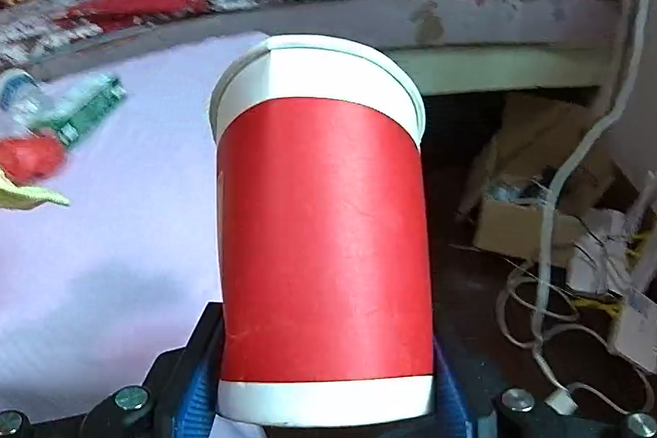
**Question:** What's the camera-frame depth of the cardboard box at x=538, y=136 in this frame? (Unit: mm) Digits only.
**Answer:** 900

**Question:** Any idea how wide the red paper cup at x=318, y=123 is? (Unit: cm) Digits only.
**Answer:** 4.6

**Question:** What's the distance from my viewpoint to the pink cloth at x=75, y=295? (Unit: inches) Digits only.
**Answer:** 10.6

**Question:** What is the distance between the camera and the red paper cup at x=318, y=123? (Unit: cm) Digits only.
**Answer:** 9.1

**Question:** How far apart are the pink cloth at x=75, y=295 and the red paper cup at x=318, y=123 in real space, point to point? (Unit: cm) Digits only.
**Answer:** 26.0

